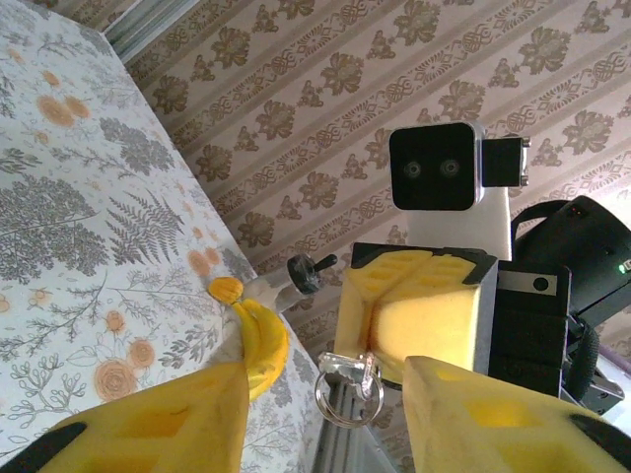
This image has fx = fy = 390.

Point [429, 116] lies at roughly 61 cm from the camera.
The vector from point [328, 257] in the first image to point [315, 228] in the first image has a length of 14 cm.
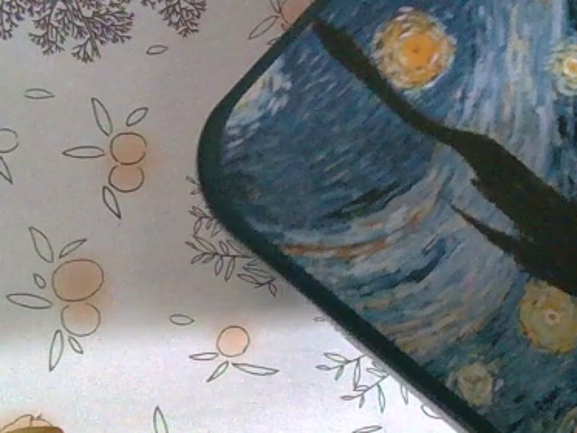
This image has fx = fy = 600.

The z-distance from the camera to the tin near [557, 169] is 9 cm.
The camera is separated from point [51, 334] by 16 cm.
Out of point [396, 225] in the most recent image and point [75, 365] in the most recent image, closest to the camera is point [396, 225] in the most recent image.
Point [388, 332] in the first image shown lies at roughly 11 cm from the camera.
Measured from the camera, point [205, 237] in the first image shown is 57 cm away.
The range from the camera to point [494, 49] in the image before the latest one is 58 cm.
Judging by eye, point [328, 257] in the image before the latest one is 55 cm from the camera.
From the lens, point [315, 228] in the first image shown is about 68 cm away.
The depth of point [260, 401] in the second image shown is 16 cm.
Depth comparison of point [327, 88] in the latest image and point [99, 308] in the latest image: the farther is point [99, 308] in the latest image.
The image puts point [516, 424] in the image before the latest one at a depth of 7 cm.
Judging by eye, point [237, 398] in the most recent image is 16 cm from the camera.
